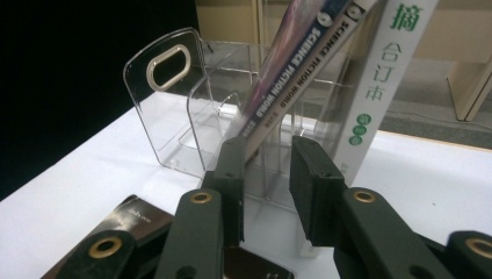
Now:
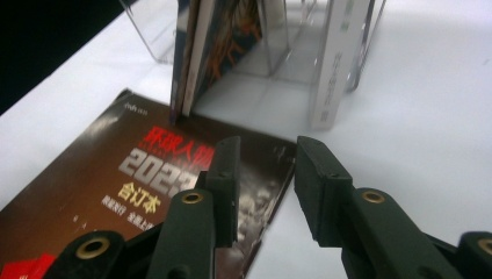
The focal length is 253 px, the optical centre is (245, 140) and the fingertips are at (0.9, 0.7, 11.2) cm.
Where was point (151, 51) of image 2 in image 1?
[156, 153]
